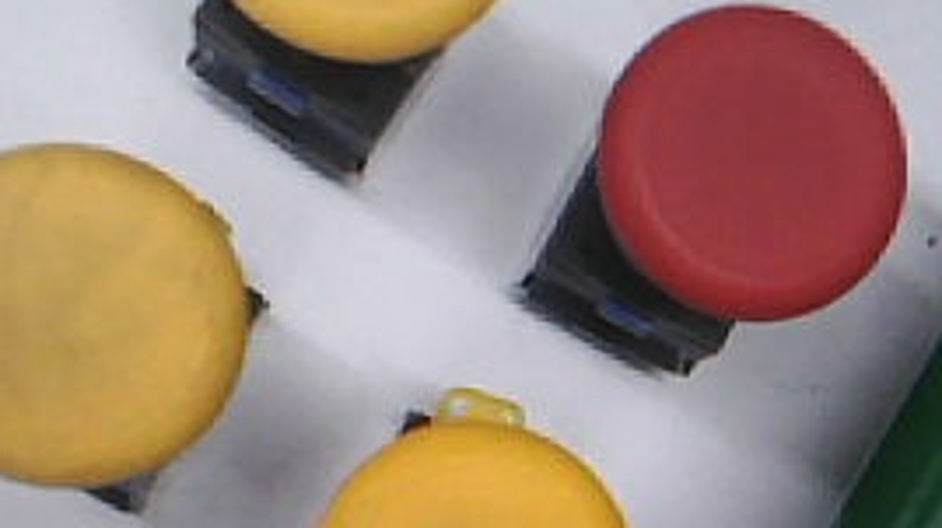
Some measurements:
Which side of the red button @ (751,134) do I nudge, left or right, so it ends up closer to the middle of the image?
Right
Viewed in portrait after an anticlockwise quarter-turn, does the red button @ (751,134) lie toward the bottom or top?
Top
